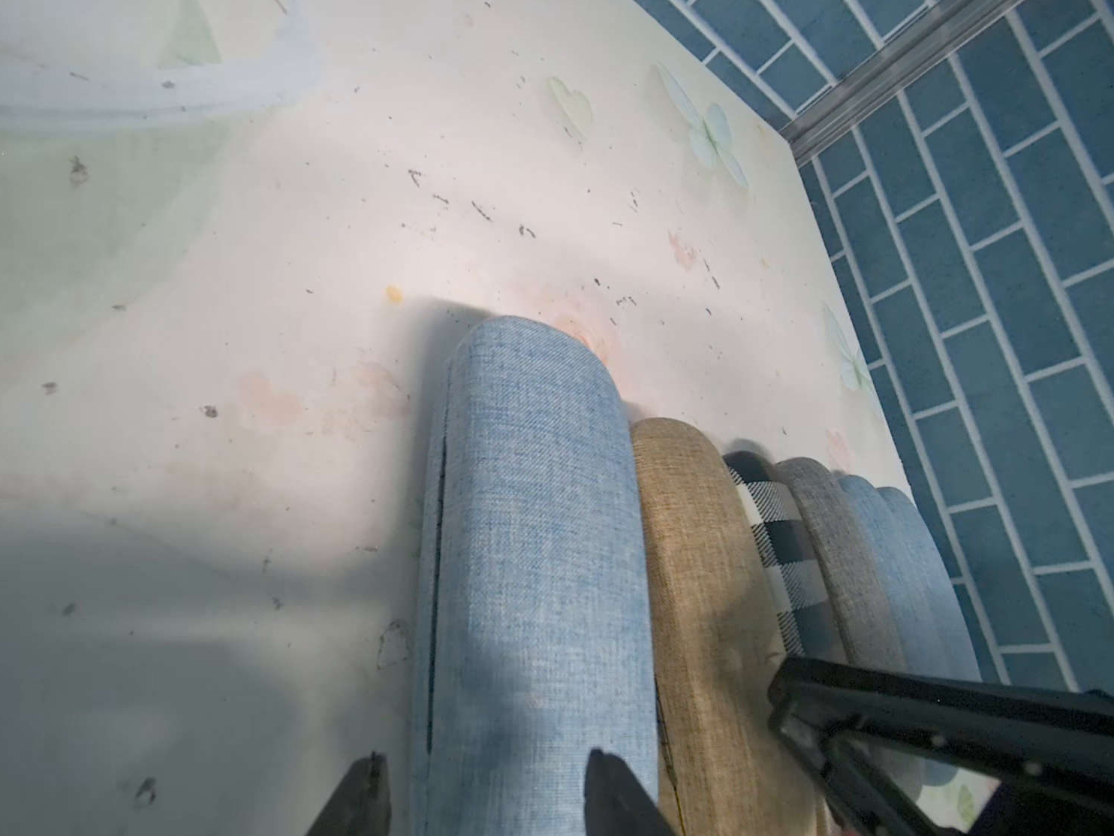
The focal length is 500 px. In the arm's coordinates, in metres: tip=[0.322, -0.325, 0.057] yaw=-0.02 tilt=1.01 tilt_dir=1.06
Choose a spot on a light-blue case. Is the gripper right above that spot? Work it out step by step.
Light-blue case: pixel (537, 523)
Spot straight below the gripper: (438, 754)
Error right in the image ≈ 0.020 m
Error up in the image ≈ 0.048 m
Image right, in the arm's axes = (cos(yaw), sin(yaw)) = (cos(-0.02), sin(-0.02)) = (1.000, -0.020)
Image up, in the arm's axes = (-sin(yaw), cos(yaw)) = (0.020, 1.000)
Move = error right × image right + error up × image up = 0.020 × (1.000, -0.020) + 0.048 × (0.020, 1.000) = (0.021, 0.048) m
Target = tip + move = (0.322, -0.325) + (0.021, 0.048) = (0.343, -0.277) m
Distance to move = √(0.021² + 0.048²) = 0.052 m
Lined up (within 0.02 m)? 0.052 ≥ 0.02, so no
